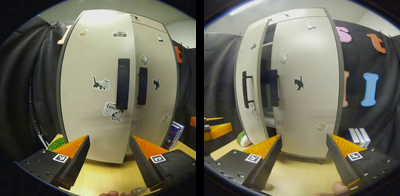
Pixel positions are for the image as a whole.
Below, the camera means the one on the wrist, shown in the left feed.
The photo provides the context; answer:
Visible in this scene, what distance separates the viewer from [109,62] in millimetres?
234

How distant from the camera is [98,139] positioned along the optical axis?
0.271 metres

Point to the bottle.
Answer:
[134,191]

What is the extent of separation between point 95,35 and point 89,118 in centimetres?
33.0

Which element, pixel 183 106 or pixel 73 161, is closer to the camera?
pixel 73 161

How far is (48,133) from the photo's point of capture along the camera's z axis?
2.274 feet

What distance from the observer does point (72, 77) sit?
11.17 inches

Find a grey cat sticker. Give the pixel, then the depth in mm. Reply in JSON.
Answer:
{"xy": [101, 83], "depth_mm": 250}

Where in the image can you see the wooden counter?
[103, 177]

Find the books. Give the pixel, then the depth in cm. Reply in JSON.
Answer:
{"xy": [174, 134], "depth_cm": 32.0}

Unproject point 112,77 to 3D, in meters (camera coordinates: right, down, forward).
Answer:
(0.040, -0.067, 0.235)

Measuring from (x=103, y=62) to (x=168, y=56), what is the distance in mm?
308

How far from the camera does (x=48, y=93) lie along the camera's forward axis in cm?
67.7

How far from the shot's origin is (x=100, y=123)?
0.260m

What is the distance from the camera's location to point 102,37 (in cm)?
23.1

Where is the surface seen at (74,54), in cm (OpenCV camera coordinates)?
(-9.2, -17.6, 27.3)

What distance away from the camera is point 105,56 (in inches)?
9.31

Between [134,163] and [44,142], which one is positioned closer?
[134,163]

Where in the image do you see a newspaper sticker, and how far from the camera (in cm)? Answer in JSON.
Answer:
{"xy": [108, 109], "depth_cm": 24.6}

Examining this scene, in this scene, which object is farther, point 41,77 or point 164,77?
point 41,77

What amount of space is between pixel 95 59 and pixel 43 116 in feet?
2.357

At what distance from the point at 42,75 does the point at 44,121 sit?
45.6cm
